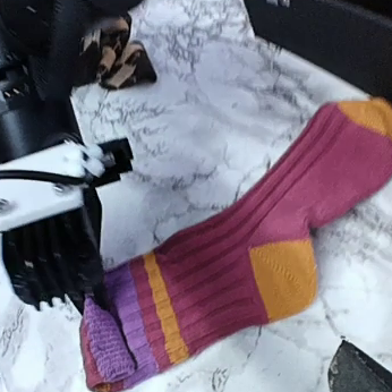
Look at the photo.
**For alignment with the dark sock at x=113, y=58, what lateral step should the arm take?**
left: 4.9 cm

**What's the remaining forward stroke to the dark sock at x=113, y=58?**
about 41.2 cm

